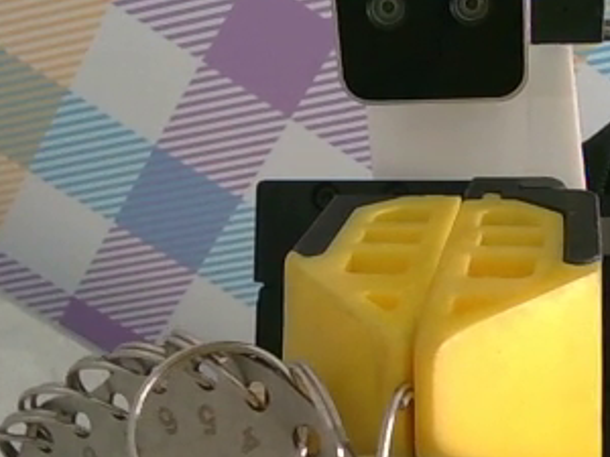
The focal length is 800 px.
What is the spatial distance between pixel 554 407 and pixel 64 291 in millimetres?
733

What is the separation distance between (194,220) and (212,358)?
632 mm

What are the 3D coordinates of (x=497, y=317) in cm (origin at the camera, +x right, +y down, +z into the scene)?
(2.5, 1.2, 10.2)

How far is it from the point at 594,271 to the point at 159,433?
0.07 metres

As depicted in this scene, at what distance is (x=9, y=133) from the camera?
74.8 cm

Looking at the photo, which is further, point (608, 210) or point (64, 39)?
point (64, 39)

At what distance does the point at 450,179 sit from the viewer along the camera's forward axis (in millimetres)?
185

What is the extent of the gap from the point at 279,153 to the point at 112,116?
0.15 meters

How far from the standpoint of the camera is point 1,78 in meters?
0.73

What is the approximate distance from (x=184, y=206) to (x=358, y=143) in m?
0.17

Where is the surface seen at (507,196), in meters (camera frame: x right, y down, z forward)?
(0.040, -0.006, 0.154)

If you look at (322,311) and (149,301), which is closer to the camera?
(322,311)

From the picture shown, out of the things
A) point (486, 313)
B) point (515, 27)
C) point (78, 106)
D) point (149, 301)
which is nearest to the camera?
point (486, 313)

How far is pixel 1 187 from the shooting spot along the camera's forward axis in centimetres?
76.8

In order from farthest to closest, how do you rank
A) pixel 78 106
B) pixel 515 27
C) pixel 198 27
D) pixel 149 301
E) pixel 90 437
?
pixel 149 301 → pixel 78 106 → pixel 198 27 → pixel 515 27 → pixel 90 437

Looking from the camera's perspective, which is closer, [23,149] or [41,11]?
[41,11]

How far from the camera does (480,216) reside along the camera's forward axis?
144mm

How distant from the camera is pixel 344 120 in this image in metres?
0.68

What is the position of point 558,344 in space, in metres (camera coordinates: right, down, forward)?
(0.035, 0.016, 0.107)

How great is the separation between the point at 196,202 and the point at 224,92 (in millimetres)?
105

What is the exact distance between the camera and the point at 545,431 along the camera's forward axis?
106 mm

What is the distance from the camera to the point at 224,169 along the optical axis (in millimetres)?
717

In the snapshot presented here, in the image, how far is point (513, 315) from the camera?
104 mm
